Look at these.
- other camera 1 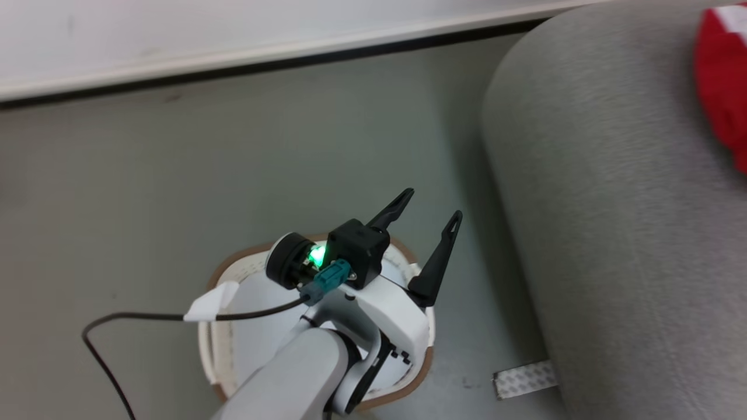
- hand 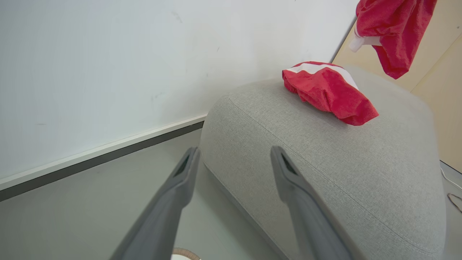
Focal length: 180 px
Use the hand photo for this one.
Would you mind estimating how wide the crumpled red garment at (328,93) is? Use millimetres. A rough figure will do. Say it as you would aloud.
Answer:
one hundred five millimetres
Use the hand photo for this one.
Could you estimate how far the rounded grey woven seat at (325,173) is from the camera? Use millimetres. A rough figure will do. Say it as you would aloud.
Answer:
three hundred twenty-six millimetres
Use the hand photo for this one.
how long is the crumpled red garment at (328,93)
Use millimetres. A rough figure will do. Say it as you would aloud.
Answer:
two hundred twenty-eight millimetres
